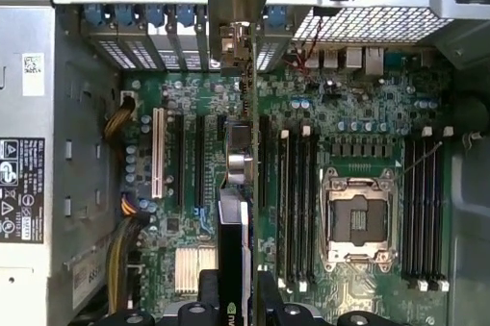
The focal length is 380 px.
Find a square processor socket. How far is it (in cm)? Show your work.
Pixel: (359, 205)
Edge pixels: (358, 261), (359, 177)
Size in the image = √((359 − 358)² + (261 − 177)²) = 84 px
Actual size ≈ 8.2 cm
Depth = focal length × actual size ÷ size in the image = 380 × 8.2 ÷ 84 = 37.1 cm
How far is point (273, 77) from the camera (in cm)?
36.9
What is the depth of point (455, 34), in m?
0.286
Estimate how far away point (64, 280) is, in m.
0.257
